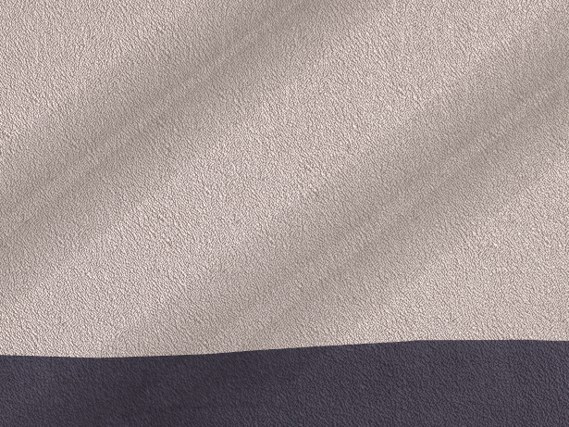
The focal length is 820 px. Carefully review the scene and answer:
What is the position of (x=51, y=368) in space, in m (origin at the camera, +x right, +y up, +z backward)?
(-0.25, -0.17, -0.88)

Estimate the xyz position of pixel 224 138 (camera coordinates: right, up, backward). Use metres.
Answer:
(-0.07, 0.08, -0.90)

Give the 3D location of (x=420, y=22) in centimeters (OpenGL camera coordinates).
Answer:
(15, 21, -92)

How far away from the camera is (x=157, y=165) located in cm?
90

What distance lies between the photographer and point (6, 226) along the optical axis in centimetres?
89

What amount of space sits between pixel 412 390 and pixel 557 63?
39 centimetres

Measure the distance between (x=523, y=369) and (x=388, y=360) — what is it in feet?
0.48

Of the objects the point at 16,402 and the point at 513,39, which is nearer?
the point at 16,402

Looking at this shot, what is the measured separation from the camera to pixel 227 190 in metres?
0.90

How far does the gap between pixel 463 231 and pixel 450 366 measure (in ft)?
0.49

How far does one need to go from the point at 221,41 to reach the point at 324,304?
310mm

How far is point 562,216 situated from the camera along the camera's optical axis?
36.2 inches

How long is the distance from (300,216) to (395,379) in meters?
0.20

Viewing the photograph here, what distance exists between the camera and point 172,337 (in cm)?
89

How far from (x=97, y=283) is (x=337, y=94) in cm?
34

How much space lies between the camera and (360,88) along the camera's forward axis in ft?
3.00

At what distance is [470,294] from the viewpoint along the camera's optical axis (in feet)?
2.99

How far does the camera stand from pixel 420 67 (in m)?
0.92

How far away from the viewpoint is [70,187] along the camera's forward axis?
0.89 m

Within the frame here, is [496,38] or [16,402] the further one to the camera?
[496,38]
